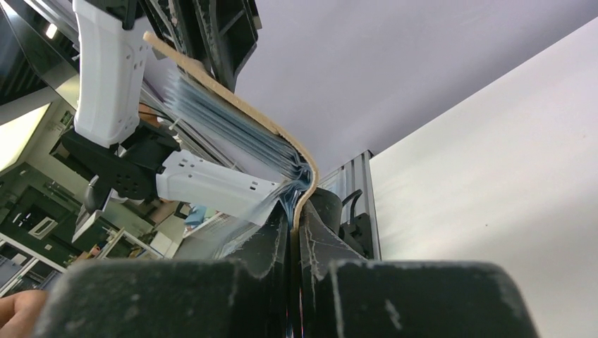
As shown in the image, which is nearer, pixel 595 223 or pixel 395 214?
pixel 595 223

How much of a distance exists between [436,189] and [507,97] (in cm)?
20.0

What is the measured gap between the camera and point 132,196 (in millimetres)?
425

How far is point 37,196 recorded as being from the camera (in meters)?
4.085

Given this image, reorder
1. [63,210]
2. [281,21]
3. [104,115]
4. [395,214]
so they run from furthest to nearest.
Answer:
[63,210] > [281,21] > [395,214] > [104,115]

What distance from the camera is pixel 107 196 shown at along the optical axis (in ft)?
1.789

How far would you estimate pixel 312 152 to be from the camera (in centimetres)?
75.1

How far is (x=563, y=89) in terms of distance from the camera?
1.421ft

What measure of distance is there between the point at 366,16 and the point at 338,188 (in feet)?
1.159

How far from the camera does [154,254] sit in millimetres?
4131

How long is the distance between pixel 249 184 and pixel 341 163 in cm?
38.2

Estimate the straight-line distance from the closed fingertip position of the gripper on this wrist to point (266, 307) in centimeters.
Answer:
9.9

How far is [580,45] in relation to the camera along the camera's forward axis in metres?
0.469

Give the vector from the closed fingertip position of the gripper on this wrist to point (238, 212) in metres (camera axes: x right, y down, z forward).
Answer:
(-0.081, 0.042, 0.274)

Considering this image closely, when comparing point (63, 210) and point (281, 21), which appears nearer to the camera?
point (281, 21)

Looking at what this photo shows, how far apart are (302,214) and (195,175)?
1.067 feet

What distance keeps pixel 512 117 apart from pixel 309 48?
1.238ft

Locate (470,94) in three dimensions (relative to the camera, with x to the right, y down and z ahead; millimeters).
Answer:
(353, -154, 619)

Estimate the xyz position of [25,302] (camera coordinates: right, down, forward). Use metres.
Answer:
(-0.730, 0.355, 0.812)

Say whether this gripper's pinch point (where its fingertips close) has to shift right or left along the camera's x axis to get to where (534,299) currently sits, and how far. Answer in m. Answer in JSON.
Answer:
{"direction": "right", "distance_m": 0.227}

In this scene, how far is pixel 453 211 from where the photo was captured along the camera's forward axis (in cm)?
42.5

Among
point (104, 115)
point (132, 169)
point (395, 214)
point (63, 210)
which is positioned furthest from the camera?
point (63, 210)

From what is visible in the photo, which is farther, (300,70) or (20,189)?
(20,189)

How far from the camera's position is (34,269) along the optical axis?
9.429 feet

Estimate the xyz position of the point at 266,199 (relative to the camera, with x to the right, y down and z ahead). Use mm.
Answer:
(-41, 40, 414)

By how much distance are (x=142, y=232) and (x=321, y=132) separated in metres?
4.285

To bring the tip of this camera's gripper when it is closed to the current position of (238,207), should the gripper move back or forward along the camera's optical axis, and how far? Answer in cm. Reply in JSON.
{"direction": "forward", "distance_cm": 26.9}
